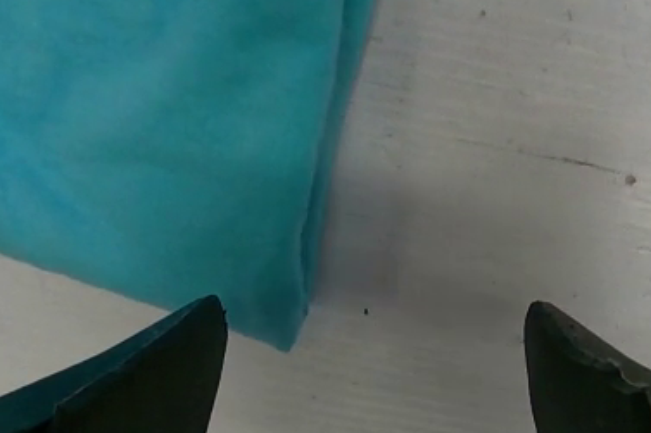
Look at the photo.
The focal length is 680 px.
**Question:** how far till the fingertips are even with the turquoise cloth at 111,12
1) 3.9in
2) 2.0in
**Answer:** 2

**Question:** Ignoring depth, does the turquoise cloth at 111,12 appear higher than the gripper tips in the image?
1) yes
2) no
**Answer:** 1

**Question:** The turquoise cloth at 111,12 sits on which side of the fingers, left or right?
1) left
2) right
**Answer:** 1

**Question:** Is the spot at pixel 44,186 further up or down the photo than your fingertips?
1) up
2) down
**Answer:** 1

